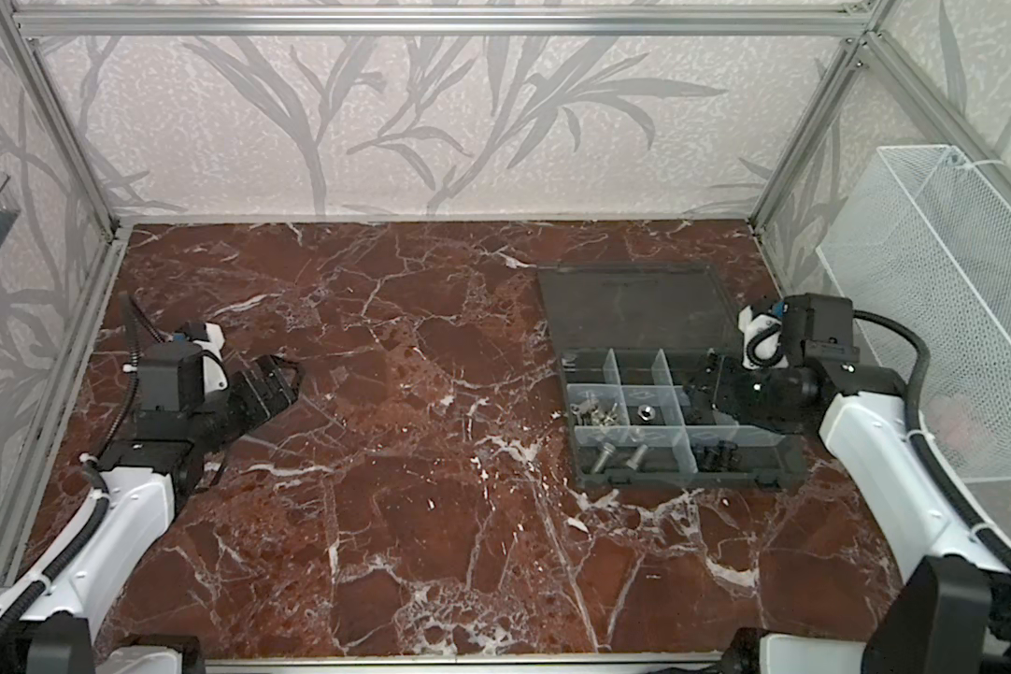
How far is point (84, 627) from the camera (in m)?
0.427
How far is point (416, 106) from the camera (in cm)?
110.4
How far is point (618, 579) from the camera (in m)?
0.848
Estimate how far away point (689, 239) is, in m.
1.210
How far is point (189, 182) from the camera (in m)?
1.219
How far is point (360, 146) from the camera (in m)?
1.166
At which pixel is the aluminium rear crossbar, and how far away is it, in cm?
(859, 20), 95.7 cm
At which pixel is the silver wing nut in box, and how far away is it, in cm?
(588, 411), 96.2 cm
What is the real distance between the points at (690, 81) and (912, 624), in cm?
83.8
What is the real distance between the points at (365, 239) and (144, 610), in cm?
65.4
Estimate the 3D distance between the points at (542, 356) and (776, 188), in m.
0.540
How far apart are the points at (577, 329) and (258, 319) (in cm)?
50.9
